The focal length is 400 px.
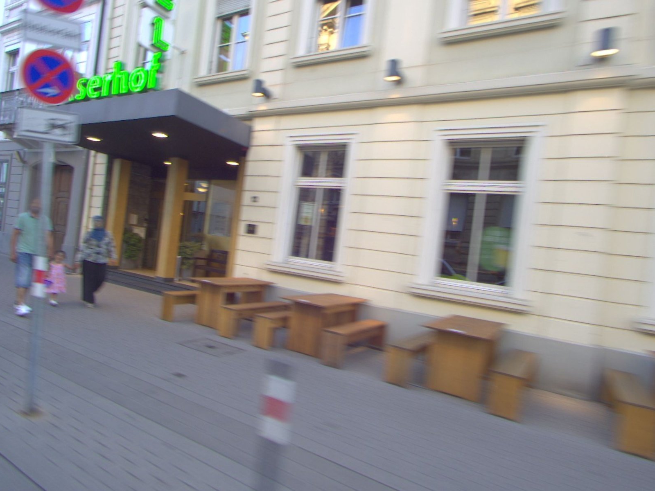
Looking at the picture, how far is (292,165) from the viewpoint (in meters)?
7.91

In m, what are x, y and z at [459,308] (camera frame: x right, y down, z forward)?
(1.98, 0.92, 6.08)

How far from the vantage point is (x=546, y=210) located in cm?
561

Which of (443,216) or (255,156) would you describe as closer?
(443,216)

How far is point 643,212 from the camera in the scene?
519 centimetres

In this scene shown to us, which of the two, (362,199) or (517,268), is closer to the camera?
(517,268)

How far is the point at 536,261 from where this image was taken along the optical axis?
562cm

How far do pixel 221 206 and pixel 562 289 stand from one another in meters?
8.26

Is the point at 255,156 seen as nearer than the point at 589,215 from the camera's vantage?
No

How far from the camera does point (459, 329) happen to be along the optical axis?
4923mm

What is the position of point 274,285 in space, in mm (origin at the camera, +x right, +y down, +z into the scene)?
(-1023, 758, 7816)

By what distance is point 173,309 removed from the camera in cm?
683

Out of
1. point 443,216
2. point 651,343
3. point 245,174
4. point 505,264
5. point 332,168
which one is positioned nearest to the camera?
point 651,343

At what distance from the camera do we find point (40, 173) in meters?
13.7

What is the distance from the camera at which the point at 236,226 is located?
28.6 feet

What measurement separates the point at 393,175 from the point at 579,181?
2619 millimetres

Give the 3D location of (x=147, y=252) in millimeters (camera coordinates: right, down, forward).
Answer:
(-5692, 209, 12694)

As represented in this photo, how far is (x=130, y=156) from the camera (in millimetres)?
10957

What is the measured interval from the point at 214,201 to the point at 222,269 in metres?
1.85

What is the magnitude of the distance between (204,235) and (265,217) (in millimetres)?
3398

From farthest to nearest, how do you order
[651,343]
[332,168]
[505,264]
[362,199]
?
[332,168], [362,199], [505,264], [651,343]

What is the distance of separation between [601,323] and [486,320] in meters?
1.40

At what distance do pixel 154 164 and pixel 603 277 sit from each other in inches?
435
